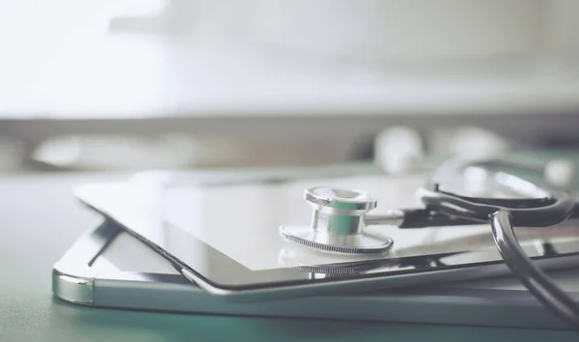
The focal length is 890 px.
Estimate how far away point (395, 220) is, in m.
0.381
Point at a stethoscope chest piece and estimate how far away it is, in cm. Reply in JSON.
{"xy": [338, 223], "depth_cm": 36.2}
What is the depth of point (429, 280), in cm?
34.2
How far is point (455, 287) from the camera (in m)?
0.349
